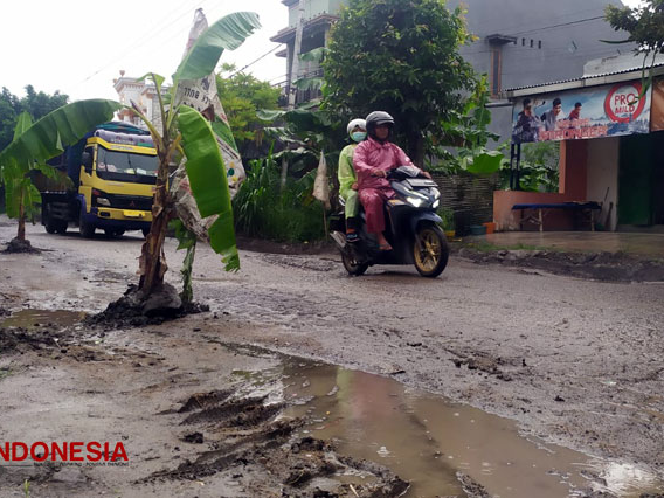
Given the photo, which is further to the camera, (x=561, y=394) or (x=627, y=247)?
(x=627, y=247)

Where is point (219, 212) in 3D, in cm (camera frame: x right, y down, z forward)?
(-87, -28, 548)

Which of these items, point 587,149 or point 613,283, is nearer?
point 613,283

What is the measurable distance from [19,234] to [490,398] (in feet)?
39.2

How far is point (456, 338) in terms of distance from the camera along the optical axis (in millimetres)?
5036

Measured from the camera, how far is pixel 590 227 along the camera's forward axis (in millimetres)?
17751

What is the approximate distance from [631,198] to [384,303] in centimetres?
1334

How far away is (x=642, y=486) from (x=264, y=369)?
2311 mm

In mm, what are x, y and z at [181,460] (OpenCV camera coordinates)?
(-609, 855, 2870)

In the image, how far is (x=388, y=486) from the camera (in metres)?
2.56

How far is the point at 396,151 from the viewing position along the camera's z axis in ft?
29.8

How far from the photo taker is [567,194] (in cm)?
1817

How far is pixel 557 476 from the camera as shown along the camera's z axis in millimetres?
2678

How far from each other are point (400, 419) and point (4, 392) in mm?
2189

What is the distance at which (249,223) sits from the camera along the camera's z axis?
16229 mm

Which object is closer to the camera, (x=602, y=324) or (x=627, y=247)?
(x=602, y=324)

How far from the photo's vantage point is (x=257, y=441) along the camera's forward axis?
10.1 feet

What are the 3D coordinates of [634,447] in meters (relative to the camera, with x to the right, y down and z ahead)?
(1.23, 0.81, 2.96)

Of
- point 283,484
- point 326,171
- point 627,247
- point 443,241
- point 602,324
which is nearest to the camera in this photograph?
point 283,484

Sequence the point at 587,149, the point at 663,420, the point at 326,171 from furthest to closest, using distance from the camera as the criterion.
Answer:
the point at 587,149 → the point at 326,171 → the point at 663,420

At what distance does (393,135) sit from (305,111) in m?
2.13

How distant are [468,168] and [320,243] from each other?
4467 millimetres

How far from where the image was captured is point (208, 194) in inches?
215
